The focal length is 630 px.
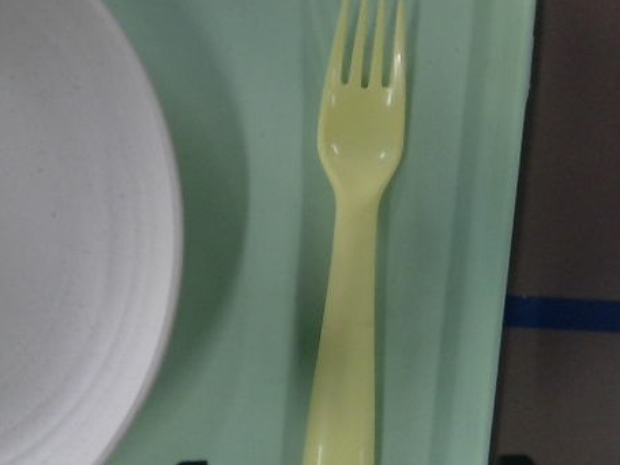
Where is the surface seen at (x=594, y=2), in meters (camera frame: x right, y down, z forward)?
(0.086, -0.069, 0.194)

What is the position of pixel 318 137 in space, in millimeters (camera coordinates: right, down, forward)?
(2, -29, 192)

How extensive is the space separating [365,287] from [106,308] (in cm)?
7.8

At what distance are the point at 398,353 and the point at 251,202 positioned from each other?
0.065 meters

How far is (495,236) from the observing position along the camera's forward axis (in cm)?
19.2

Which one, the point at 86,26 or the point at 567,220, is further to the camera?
the point at 567,220

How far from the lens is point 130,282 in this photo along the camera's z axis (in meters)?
0.186

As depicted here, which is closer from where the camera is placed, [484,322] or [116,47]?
[116,47]

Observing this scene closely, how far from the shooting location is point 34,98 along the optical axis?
0.187 metres

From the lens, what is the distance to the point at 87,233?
0.619 feet

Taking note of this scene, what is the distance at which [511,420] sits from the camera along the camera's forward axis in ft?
0.633

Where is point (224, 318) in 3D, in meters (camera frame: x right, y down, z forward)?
(-0.026, 0.026, 0.193)

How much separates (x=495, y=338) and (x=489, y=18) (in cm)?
9.6

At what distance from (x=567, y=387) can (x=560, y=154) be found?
71 mm

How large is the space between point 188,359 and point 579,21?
0.157 m

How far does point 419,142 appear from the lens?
0.633 feet

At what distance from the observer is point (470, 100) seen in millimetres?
192

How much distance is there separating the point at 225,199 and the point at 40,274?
0.198 feet

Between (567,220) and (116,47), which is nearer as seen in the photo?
(116,47)

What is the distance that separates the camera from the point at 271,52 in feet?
0.631

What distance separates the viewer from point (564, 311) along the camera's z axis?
7.68 inches
